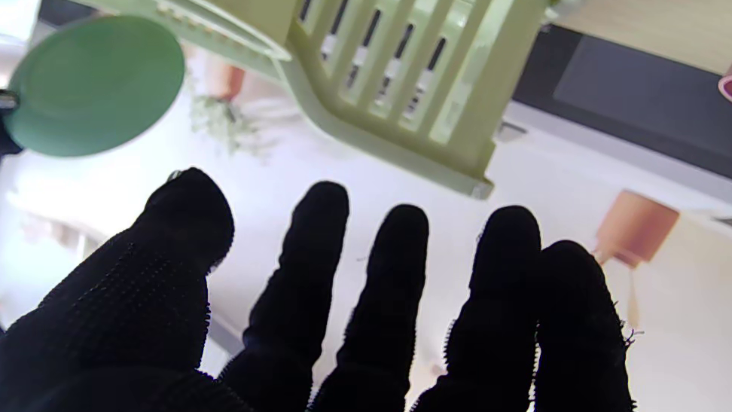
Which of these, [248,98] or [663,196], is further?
[248,98]

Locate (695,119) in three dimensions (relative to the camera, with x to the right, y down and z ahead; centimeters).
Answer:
(39.6, -10.4, 51.5)

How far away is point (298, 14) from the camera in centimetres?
23.8

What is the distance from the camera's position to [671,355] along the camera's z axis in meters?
0.539

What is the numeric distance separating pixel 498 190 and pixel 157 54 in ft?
1.646

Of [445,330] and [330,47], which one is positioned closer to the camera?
[330,47]

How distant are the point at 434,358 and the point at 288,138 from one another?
18.79 inches

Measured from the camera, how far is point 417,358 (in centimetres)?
71.5

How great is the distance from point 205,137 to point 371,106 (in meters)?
0.698

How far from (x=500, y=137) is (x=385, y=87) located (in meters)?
0.446

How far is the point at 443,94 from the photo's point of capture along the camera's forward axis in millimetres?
251

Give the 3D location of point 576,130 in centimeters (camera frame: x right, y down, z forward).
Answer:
(29.5, -10.6, 59.5)

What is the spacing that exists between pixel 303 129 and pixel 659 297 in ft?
1.991

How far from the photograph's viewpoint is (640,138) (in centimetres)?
55.3

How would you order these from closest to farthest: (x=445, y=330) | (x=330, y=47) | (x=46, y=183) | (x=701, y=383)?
(x=330, y=47) → (x=701, y=383) → (x=445, y=330) → (x=46, y=183)

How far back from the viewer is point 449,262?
2.255 feet

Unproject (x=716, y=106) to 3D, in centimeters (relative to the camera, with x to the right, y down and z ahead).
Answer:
(41.0, -11.7, 50.1)

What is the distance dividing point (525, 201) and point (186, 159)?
67.9 centimetres

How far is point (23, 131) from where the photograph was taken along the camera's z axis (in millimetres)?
349

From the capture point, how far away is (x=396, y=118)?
9.92 inches

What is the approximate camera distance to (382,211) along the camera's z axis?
0.729 metres

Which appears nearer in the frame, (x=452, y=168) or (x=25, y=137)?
(x=452, y=168)

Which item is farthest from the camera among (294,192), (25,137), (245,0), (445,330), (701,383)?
(294,192)
